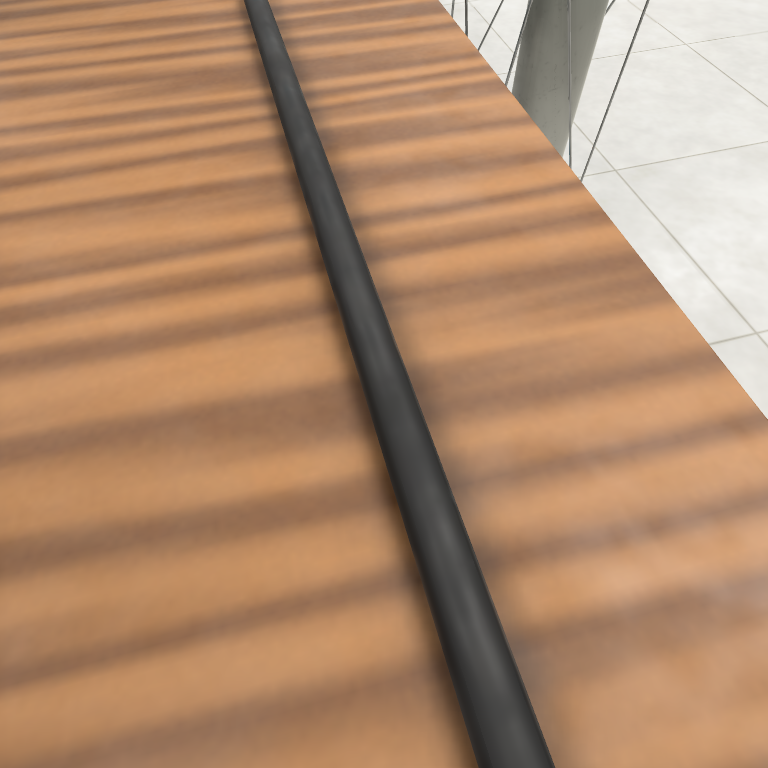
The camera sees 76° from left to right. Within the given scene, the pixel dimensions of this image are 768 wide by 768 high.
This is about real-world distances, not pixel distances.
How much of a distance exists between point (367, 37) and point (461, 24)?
257.4 cm

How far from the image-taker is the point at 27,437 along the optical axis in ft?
0.804

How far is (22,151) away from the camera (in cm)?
38.5

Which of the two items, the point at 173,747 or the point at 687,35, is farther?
the point at 687,35

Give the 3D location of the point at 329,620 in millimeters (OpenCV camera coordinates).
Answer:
(-22, 94, 196)

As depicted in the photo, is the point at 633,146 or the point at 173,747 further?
the point at 633,146

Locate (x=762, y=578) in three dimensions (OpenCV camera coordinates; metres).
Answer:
(0.153, 0.079, 0.199)

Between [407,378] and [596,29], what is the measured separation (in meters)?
1.160

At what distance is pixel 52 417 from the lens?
25.1 cm

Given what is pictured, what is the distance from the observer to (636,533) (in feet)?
0.691

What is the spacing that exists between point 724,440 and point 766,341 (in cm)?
146.2

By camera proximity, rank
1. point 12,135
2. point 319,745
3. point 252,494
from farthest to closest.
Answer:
1. point 12,135
2. point 252,494
3. point 319,745

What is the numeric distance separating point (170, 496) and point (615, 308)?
25.4 cm

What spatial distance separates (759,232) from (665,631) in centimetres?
190.6

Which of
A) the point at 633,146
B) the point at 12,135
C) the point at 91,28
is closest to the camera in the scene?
the point at 12,135

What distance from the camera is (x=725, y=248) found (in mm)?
1577

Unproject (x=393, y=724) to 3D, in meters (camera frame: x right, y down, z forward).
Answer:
(0.003, 0.122, 0.176)

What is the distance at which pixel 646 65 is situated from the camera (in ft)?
7.335

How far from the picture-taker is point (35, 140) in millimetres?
393

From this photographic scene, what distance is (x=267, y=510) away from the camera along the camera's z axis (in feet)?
0.725

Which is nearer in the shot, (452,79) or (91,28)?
(452,79)

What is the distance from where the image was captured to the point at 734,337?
1.383m

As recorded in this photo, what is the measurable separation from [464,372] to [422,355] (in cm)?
2.4
